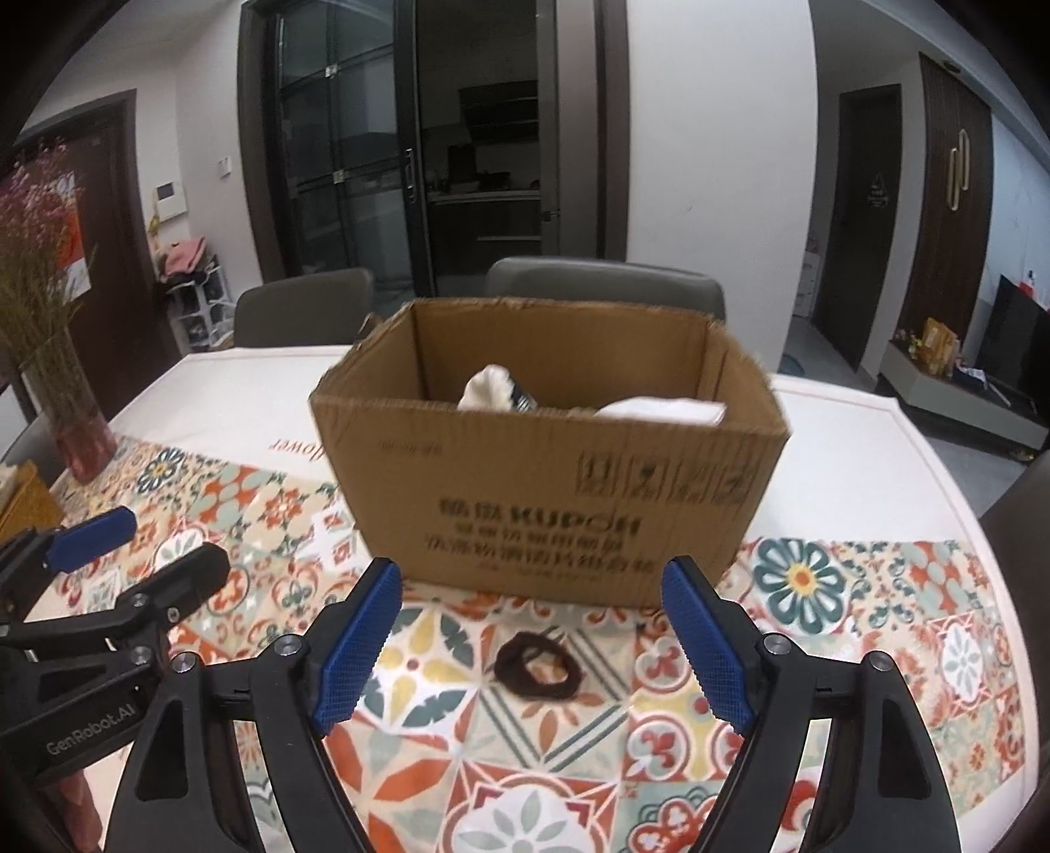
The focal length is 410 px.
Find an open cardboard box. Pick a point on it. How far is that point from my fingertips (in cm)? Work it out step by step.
Where the fingertips would meet: at (534, 563), depth: about 12.9 cm
Open cardboard box: at (558, 486), depth: about 18.5 cm
Ahead = object depth - fingertip depth = 18.5 - 12.9 = 5.6 cm
Right of the fingertips: about 1.1 cm
Down from the fingertips: about -2.1 cm
Total distance = sqrt(ahead^2 + right^2 + down^2) = sqrt(5.6^2 + 1.1^2 + (-2.1)^2) = 6.1 cm
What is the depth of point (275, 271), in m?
1.47
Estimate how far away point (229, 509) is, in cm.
32.7
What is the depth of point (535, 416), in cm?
16.3
